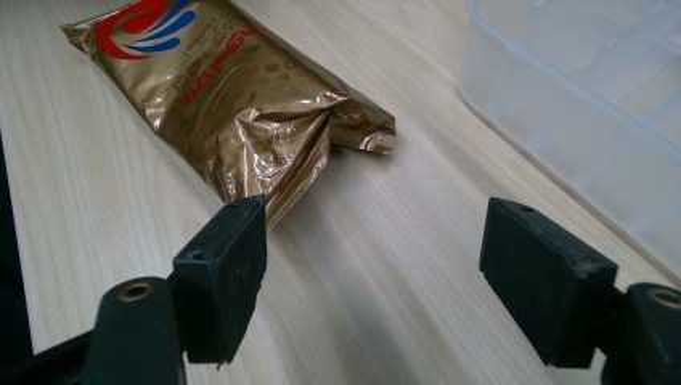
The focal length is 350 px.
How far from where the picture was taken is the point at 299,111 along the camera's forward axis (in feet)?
0.468

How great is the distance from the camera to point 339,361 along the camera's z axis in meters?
0.127

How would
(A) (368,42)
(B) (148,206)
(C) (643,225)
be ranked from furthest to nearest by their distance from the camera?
(A) (368,42)
(B) (148,206)
(C) (643,225)

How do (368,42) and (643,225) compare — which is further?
(368,42)

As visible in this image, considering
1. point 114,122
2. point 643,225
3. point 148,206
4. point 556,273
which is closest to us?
point 556,273

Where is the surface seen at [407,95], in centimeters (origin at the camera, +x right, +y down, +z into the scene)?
(3.7, -5.3, 19.2)

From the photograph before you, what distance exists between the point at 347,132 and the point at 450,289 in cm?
8.0

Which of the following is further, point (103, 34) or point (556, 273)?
point (103, 34)

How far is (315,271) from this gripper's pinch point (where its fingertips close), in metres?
0.046

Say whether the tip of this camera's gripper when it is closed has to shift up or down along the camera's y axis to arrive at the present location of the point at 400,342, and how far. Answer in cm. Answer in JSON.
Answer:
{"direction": "down", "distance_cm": 5.0}

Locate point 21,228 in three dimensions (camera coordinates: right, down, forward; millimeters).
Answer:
(-149, 17, 162)

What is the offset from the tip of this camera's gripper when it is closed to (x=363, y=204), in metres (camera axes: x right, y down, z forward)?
(0.002, -0.001, 0.047)

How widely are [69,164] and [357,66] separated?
0.164m

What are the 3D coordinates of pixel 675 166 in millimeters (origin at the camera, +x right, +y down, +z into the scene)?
(104, -8, 107)

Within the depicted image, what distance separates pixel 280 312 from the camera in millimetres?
137

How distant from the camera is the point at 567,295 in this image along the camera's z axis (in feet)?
0.217

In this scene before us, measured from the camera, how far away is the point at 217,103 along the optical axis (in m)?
0.156

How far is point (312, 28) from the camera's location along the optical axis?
22.5 cm

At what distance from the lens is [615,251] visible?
0.472 ft

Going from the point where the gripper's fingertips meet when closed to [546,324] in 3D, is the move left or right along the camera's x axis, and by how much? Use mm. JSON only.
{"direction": "right", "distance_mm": 34}

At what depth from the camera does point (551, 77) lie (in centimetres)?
12.6

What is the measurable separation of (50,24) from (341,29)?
204 mm

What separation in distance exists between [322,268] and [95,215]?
11.2 cm

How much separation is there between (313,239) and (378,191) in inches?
1.46

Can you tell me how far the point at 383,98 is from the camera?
0.191m

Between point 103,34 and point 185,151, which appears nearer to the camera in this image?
point 185,151

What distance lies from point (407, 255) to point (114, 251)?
0.421ft
